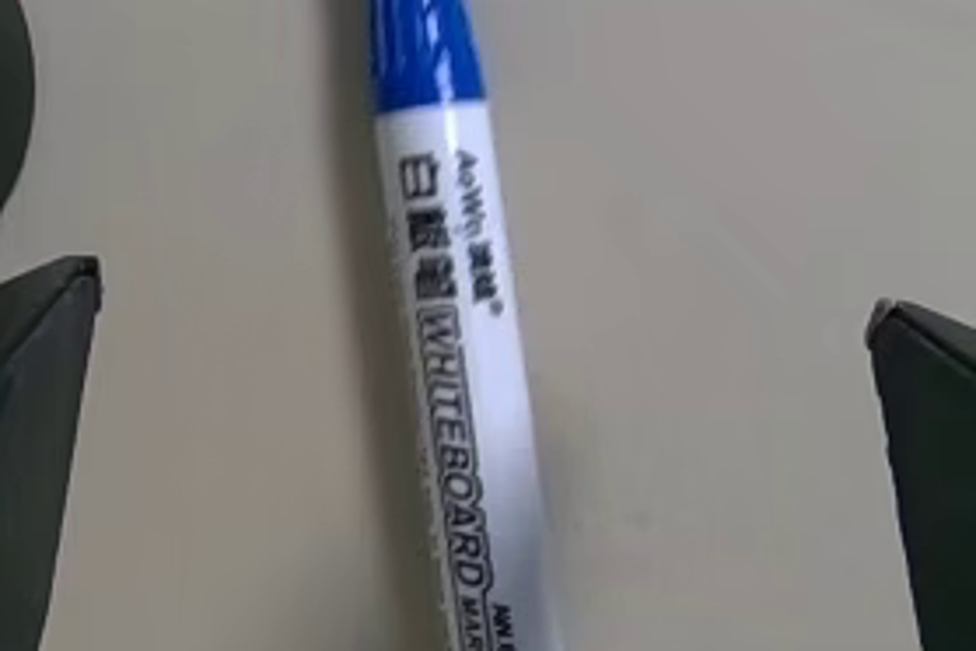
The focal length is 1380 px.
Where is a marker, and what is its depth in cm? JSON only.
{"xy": [435, 127], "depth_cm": 15.4}
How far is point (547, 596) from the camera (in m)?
0.16
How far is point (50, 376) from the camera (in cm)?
10.8
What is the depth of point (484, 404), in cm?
15.5
